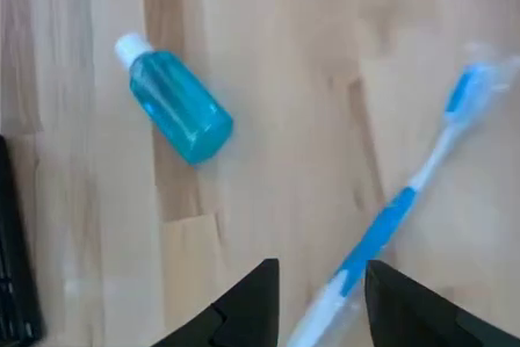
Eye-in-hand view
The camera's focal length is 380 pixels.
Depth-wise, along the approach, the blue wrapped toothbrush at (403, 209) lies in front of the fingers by 7 cm.
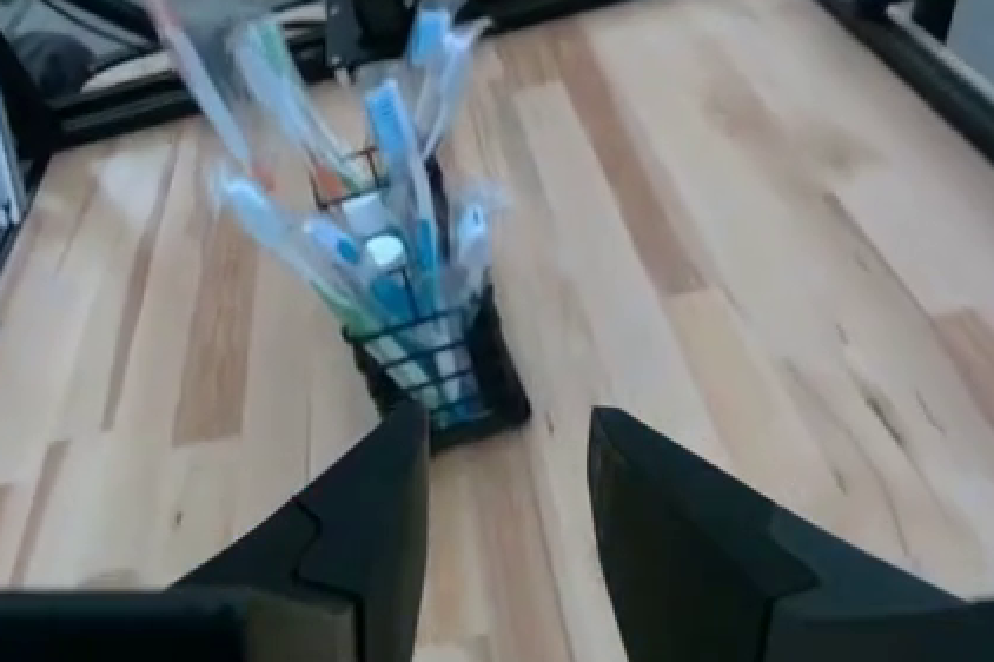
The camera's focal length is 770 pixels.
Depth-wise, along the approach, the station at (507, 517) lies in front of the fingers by 23 cm.
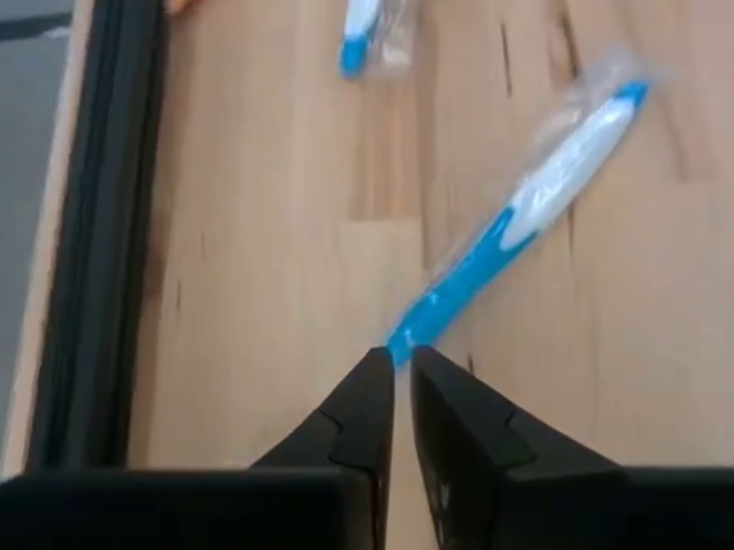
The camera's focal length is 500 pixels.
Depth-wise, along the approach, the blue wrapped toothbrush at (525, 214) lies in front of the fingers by 5 cm.
